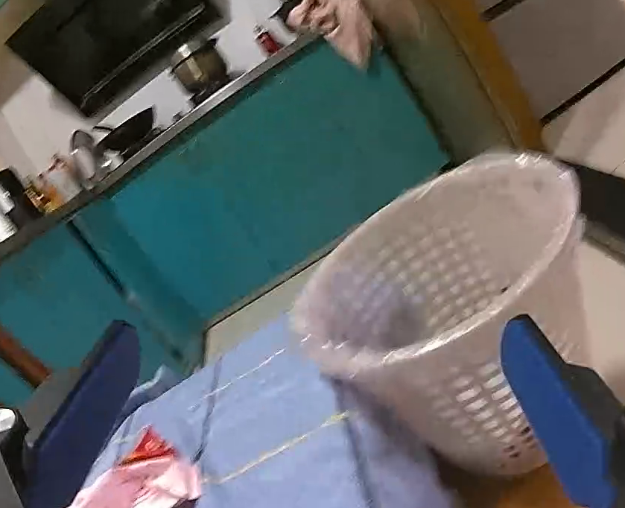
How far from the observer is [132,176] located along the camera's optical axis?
1730 millimetres

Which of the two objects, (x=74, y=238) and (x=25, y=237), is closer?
(x=25, y=237)

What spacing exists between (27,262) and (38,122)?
1.331 metres

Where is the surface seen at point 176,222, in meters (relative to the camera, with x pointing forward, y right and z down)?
(1.804, -0.553, -0.120)

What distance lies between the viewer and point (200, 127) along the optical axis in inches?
66.18

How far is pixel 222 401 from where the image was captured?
492 mm

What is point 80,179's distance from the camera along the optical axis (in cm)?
202.6

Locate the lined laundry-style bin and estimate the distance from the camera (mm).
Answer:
(450, 308), 544 mm

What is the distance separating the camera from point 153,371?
1415 mm

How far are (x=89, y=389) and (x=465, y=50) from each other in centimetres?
109.8

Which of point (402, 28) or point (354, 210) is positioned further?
point (354, 210)

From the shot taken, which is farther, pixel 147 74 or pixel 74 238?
pixel 147 74

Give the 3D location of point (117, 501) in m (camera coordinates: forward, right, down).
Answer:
(0.329, -0.167, 0.219)

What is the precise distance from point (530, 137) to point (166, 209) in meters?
1.377

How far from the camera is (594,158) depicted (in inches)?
47.07

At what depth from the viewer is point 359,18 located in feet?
4.936

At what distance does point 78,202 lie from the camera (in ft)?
4.925

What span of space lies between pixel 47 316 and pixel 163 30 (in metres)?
1.468
